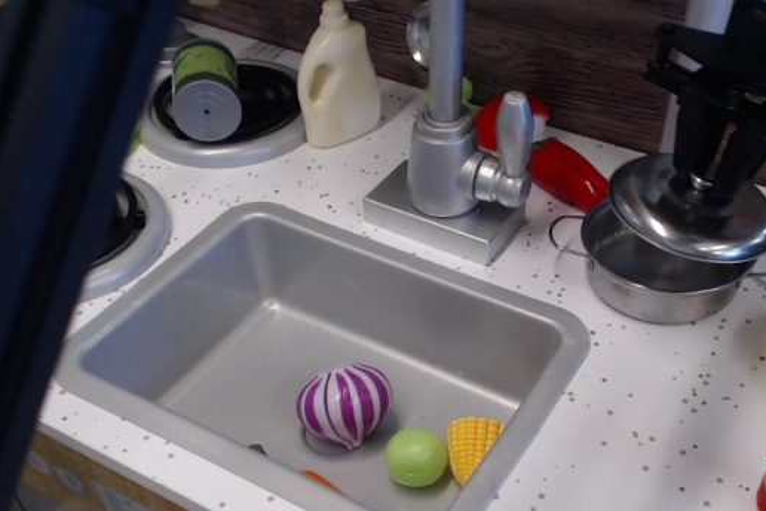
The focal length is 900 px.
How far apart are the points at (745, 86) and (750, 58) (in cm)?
1.3
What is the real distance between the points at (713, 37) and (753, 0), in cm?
5.5
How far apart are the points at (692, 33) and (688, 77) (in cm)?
2.1
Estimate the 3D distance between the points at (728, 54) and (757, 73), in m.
0.017
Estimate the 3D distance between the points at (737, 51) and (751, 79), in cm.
1.4
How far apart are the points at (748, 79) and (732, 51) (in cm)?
1.5
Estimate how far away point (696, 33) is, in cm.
43.9
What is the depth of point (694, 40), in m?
0.434
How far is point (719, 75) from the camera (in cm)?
42.2
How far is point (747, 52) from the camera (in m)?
0.407
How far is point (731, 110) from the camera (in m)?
0.437
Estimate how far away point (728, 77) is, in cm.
41.8
